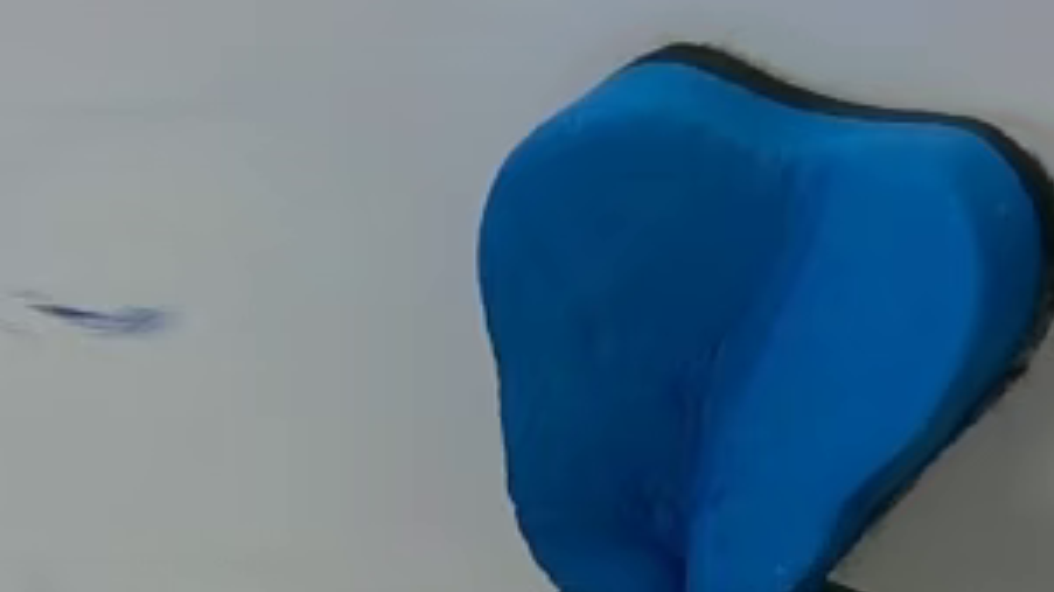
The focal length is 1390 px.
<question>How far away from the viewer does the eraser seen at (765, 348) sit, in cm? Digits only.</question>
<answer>8.6</answer>
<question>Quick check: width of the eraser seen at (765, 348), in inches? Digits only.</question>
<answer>1.4</answer>
